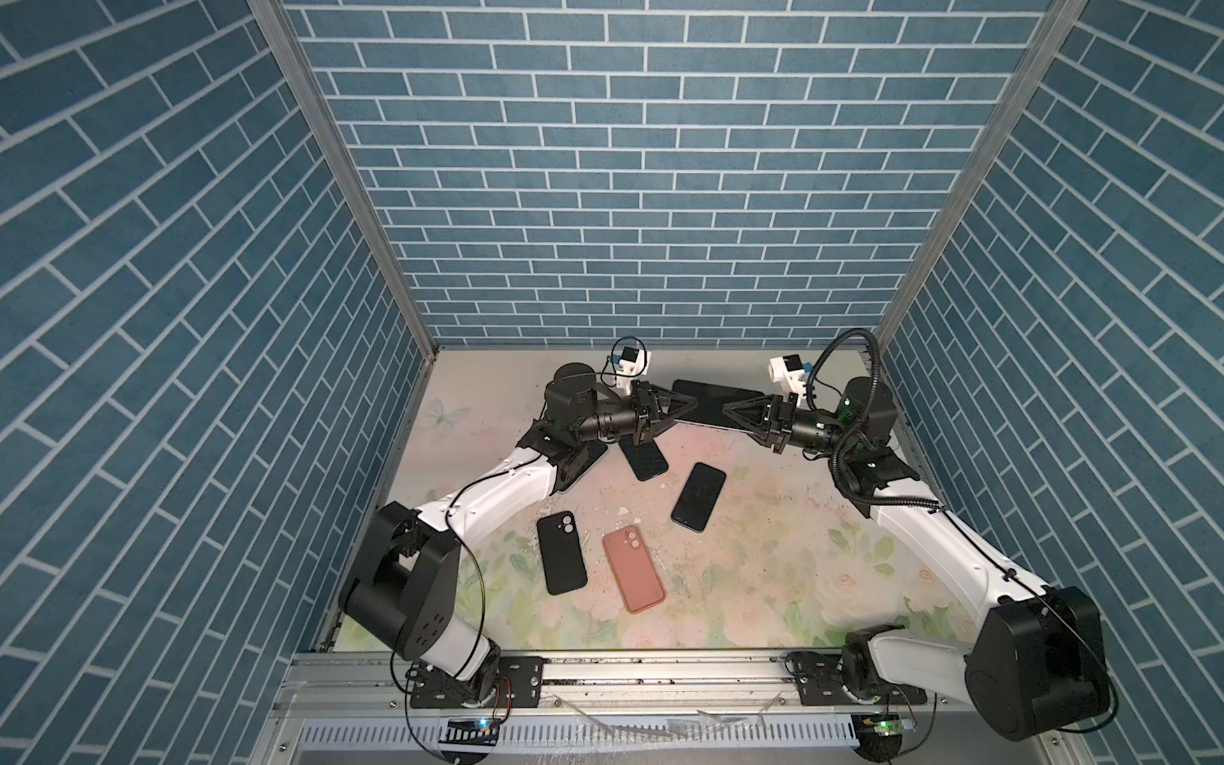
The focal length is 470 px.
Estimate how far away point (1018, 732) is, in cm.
41.3
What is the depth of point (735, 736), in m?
0.713
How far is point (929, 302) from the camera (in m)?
1.065
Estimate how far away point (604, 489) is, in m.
0.971
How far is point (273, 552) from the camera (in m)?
0.729
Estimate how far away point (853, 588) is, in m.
0.857
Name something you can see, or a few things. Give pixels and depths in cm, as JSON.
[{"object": "black phone", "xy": [693, 508], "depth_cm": 94.6}, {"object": "pink phone case", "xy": [637, 576], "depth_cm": 86.3}, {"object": "white vented cable duct", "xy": [806, 731], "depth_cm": 71.4}]
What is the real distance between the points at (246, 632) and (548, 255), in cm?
84.0
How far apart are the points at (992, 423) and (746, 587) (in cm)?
55.2
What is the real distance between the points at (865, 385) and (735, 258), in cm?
53.3
